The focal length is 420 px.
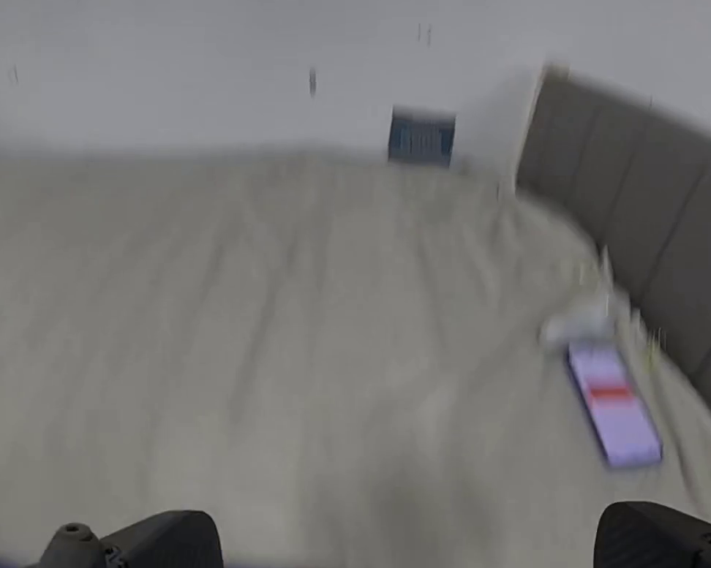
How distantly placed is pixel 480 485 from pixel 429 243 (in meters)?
0.438

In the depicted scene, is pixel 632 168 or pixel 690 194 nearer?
pixel 690 194

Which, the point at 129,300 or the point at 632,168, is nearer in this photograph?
the point at 129,300

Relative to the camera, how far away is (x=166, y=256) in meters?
0.602

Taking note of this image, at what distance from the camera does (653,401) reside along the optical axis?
0.398 metres

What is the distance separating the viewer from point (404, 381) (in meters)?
0.436

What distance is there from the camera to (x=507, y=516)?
30.8 centimetres

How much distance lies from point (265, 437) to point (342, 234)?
40.0cm

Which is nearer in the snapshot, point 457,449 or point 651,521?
point 651,521

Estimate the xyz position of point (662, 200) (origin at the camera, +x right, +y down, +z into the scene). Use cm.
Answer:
(43.2, -13.0, 47.8)

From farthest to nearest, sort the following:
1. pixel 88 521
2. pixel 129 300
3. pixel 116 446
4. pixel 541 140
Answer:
pixel 541 140 → pixel 129 300 → pixel 116 446 → pixel 88 521

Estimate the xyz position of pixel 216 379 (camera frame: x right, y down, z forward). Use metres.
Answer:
(-0.150, 0.098, 0.422)

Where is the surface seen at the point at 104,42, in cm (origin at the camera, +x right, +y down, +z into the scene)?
(-71.2, -66.9, 91.0)

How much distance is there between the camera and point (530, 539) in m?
0.289

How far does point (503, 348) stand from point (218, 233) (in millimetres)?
479

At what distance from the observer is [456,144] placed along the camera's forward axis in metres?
1.113

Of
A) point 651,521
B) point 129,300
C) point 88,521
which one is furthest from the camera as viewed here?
point 129,300

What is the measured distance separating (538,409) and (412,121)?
0.890 metres

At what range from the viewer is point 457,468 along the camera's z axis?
348 mm

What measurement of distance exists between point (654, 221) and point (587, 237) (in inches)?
6.96

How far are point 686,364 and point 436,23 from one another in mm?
965

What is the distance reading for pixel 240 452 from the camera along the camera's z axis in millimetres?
355

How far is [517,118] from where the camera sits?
3.498ft
